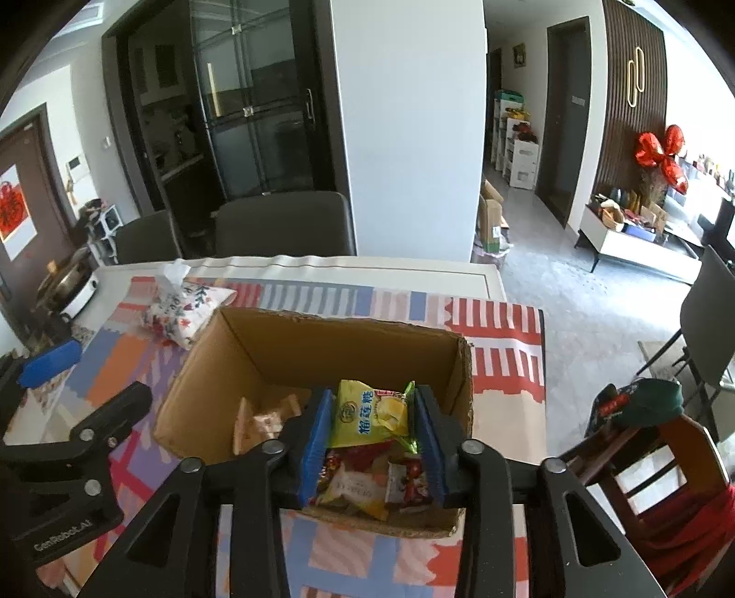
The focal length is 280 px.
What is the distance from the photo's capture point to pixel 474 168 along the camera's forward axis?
3.417 ft

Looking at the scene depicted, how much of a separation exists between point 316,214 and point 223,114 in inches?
44.99

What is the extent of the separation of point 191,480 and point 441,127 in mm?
1243

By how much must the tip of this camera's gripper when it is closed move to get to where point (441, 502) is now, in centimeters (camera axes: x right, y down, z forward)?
(1.8, 1.3, -6.7)

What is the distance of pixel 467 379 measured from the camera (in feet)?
0.60

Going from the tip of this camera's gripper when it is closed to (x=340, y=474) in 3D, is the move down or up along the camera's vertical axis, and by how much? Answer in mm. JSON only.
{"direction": "down", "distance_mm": 122}

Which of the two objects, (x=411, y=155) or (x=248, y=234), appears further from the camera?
(x=411, y=155)

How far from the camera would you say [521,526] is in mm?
205

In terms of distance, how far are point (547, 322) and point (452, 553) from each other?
4.735 ft

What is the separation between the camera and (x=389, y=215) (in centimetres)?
127.6

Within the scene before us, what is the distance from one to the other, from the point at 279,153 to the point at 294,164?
0.10m

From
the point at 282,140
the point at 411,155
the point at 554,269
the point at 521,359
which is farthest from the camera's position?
the point at 554,269

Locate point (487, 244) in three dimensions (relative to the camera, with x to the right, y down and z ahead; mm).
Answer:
(583, -363, 1310)

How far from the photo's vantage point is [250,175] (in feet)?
4.30

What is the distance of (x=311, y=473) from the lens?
0.226 feet

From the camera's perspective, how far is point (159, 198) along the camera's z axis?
1476 millimetres

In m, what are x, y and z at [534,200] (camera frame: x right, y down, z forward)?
(1.761, -1.254, 2.516)

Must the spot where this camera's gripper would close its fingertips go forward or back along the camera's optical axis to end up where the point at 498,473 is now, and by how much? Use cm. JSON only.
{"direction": "back", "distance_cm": 7.0}

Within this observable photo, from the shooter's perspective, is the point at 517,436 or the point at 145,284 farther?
the point at 145,284

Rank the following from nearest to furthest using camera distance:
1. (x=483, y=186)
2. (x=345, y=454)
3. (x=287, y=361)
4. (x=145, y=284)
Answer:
(x=345, y=454) → (x=287, y=361) → (x=145, y=284) → (x=483, y=186)

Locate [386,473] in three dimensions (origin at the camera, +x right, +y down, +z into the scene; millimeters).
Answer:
(15, 157, 254)

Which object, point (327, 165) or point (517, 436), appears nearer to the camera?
point (517, 436)

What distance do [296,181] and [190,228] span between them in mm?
1295

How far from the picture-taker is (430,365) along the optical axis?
0.780ft

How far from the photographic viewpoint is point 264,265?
1.850ft

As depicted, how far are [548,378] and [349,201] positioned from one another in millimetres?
1243

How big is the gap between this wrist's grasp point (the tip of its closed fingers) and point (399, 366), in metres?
0.12
